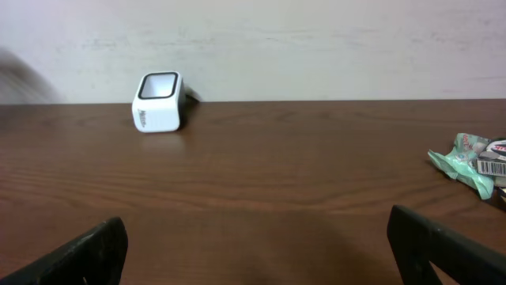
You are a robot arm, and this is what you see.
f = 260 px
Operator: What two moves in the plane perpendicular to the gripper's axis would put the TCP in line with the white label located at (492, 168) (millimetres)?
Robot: 296 right, 88 down
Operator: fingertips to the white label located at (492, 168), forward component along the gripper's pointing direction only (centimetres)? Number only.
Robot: 20.1
